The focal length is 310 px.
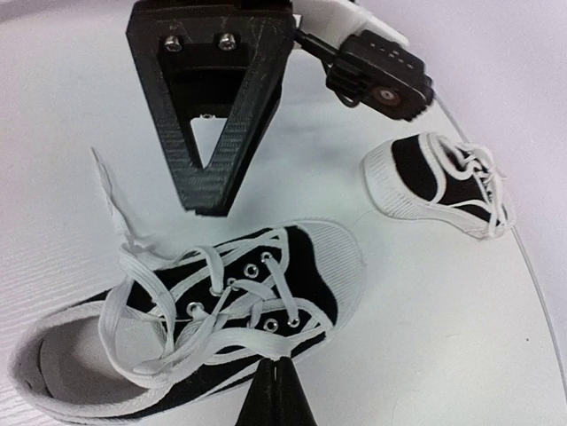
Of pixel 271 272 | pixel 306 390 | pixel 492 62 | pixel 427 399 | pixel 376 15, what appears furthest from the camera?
pixel 376 15

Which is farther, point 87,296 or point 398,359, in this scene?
point 398,359

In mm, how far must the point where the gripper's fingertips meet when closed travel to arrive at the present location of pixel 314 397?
143

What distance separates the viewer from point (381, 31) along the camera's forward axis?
0.130m

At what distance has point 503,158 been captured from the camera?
0.399 m

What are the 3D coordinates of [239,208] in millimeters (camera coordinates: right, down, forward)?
(-30, -5, 246)

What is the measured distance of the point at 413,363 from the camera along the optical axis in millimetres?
239

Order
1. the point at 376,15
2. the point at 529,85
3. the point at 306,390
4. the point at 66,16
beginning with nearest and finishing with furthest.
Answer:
the point at 306,390 < the point at 66,16 < the point at 529,85 < the point at 376,15

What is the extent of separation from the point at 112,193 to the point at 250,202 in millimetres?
112

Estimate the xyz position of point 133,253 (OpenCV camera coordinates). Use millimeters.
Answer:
(-104, 29, 203)

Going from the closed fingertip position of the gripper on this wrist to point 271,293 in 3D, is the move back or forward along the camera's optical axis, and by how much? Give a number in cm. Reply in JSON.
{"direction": "forward", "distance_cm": 8.1}

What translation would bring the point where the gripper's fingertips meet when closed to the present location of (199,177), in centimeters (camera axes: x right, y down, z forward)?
(-3.4, -6.6, 2.9)

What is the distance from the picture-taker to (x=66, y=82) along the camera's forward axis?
0.776ft

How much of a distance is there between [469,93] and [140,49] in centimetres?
51.3

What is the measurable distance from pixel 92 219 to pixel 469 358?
0.385 meters

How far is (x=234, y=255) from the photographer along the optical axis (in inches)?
6.79

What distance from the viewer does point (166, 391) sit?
0.118 metres

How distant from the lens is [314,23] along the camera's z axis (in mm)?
140

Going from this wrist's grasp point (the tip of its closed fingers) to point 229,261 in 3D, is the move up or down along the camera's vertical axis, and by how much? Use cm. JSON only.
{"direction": "up", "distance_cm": 2.5}

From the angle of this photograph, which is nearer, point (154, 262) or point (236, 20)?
point (236, 20)

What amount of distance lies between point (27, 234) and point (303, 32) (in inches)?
9.27

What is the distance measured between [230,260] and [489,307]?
324mm

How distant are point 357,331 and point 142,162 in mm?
226

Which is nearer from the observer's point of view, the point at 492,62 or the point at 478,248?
the point at 478,248

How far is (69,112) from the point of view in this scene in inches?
8.91

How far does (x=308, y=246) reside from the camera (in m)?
0.207

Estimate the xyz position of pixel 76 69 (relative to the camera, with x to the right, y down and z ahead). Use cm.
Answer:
(-20.8, -14.9, 24.5)
